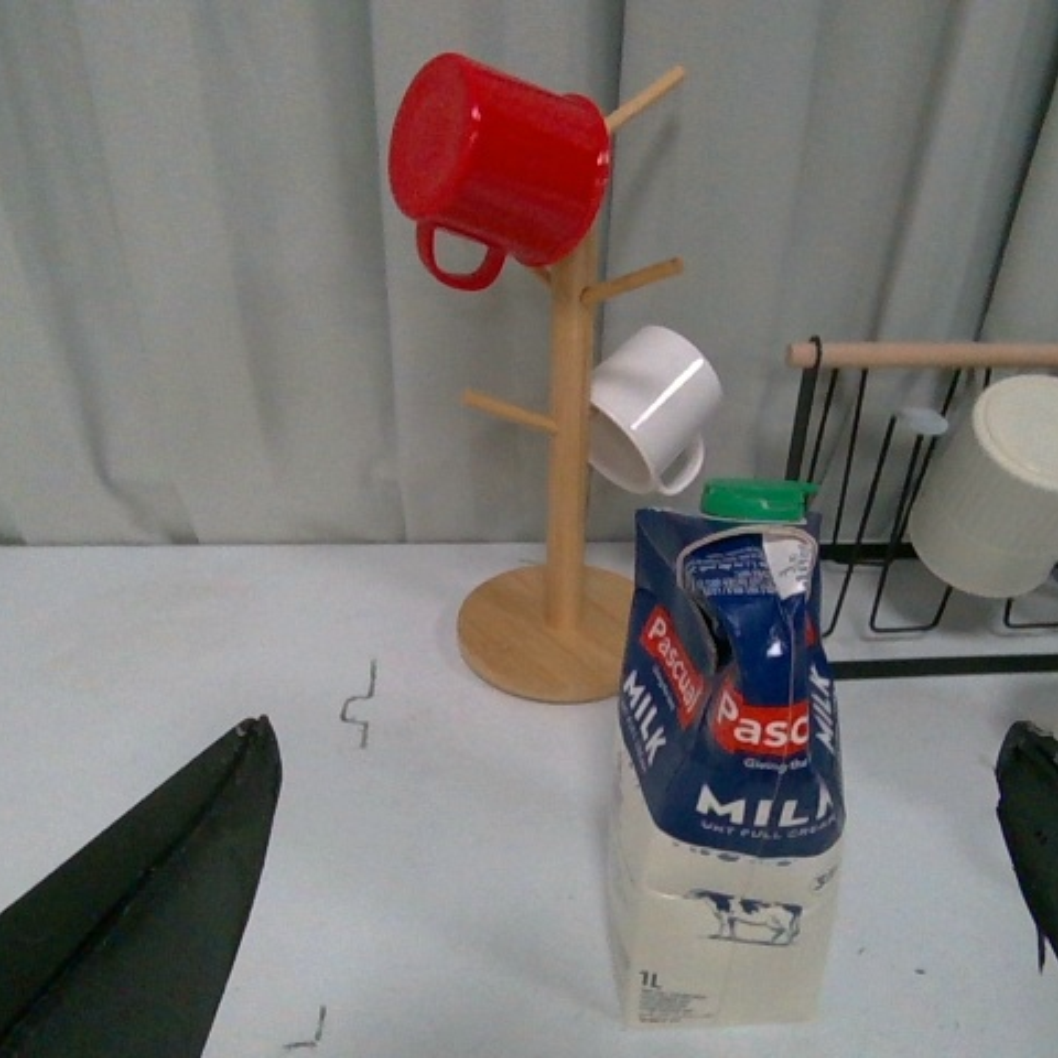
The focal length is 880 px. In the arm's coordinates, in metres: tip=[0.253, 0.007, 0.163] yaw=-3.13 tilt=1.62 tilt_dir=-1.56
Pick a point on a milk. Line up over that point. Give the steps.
Milk: at (724, 884)
Spot straight below the gripper: below the image
Error right in the image: about 0.054 m
Error up in the image: about 0.113 m
Image right, in the arm's axes = (cos(yaw), sin(yaw)) = (cos(-3.13), sin(-3.13)) = (-1.000, -0.012)
Image up, in the arm's axes = (-sin(yaw), cos(yaw)) = (0.012, -1.000)
Move = error right * image right + error up * image up = 0.054 * (-1.000, -0.012) + 0.113 * (0.012, -1.000) = (-0.053, -0.114) m
New position = tip + move = (0.253, 0.007) + (-0.053, -0.114) = (0.200, -0.107) m
Distance to move = sqrt((-0.053)^2 + (-0.114)^2) = 0.126 m
Lined up already (within 0.02 m)? 0.126 >= 0.02, so no
